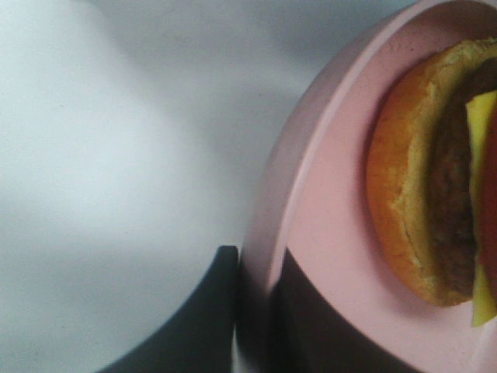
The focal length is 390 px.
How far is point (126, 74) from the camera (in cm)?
21.5
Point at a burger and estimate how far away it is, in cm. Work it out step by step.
Location: (432, 169)
Endpoints: (431, 56), (431, 303)
Span in pixels = 303 − 56 = 247 px
Real span ≈ 9.0 cm
Distance = focal length × real span ÷ span in pixels = 390 × 9.0 ÷ 247 = 14.2 cm
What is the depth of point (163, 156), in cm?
23.4
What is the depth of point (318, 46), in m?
0.28
